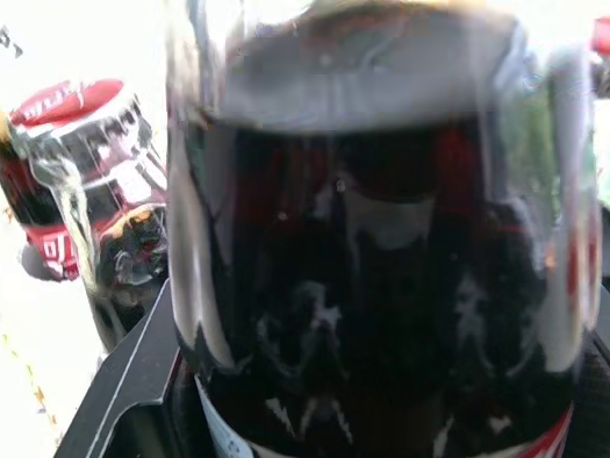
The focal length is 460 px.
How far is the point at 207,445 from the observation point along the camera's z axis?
66 millimetres

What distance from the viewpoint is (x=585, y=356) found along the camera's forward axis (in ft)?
0.207

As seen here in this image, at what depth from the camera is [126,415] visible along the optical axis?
5.7 cm

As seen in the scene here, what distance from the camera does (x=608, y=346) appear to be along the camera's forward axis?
0.209ft

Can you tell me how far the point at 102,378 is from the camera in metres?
0.063

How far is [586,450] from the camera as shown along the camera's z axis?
6.2 centimetres
